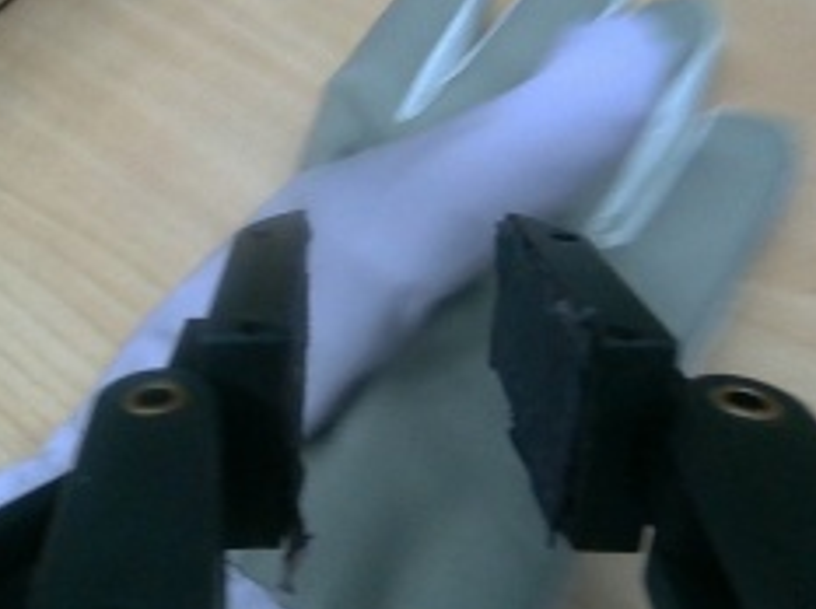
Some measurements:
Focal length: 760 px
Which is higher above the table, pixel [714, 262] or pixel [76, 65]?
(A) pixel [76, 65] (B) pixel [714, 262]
(B) pixel [714, 262]
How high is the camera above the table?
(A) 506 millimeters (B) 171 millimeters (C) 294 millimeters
(B) 171 millimeters
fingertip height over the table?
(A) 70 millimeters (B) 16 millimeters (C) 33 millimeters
(A) 70 millimeters
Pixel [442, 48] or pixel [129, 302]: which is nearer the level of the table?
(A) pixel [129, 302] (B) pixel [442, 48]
(A) pixel [129, 302]
